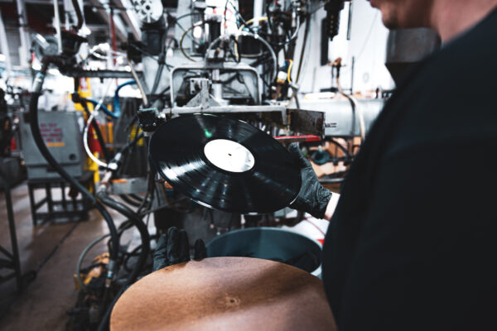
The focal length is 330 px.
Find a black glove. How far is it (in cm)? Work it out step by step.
Pixel: (309, 188)
Edge pixels: (295, 142), (319, 218)
Span in the image = √((319 - 295)² + (218 - 142)²) = 80 px
True span ≈ 14.9 cm
Depth = focal length · true span / span in the image = 330 · 14.9 / 80 = 61.5 cm
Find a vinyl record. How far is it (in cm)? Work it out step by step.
Pixel: (225, 164)
Edge pixels: (151, 139), (298, 189)
Span in the image = √((298 - 151)² + (189 - 139)²) = 155 px
True span ≈ 28.2 cm
Depth = focal length · true span / span in the image = 330 · 28.2 / 155 = 60.0 cm
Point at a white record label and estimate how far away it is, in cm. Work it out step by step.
Pixel: (229, 155)
Edge pixels: (204, 146), (253, 164)
Span in the image = √((253 - 204)² + (164 - 146)²) = 52 px
True span ≈ 10.0 cm
Depth = focal length · true span / span in the image = 330 · 10.0 / 52 = 63.5 cm
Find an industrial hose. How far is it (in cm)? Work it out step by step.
Pixel: (60, 170)
Edge pixels: (34, 81), (113, 275)
Span in the image = √((113 - 34)² + (275 - 81)²) = 209 px
True span ≈ 62.6 cm
Depth = focal length · true span / span in the image = 330 · 62.6 / 209 = 98.8 cm
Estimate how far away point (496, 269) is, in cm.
27.5
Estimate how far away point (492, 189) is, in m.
0.270
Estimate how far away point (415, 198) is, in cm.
27.8
